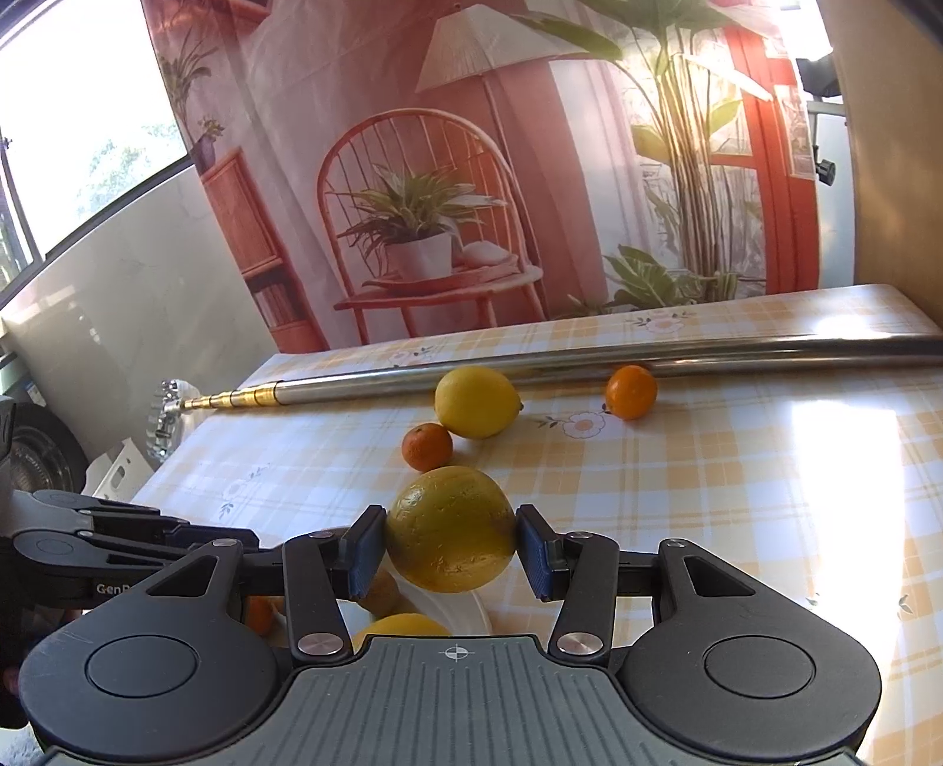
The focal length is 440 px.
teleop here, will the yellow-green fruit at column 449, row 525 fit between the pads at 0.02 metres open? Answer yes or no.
No.
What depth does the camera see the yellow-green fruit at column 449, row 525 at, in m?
~0.121 metres.
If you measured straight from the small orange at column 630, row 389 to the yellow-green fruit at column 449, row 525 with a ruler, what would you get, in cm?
~21.4 centimetres.
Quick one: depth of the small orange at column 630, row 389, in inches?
~11.4 inches.
